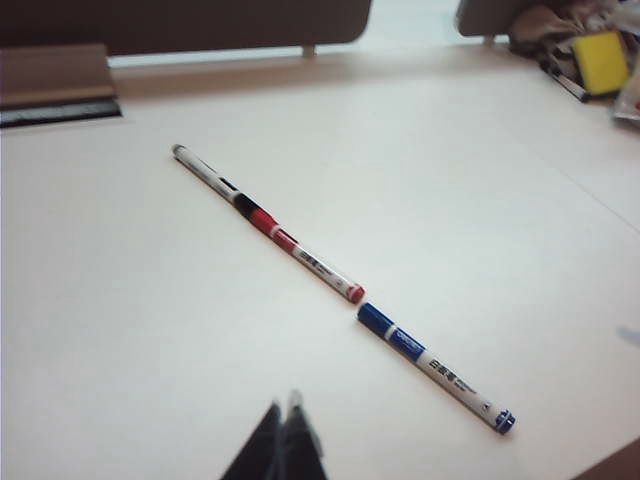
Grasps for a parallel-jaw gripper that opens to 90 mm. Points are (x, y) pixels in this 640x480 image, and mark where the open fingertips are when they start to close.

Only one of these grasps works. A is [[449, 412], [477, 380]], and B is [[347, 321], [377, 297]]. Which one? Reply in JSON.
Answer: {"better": "A", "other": "off_balance"}

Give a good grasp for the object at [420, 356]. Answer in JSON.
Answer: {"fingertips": [[416, 379], [438, 354]]}

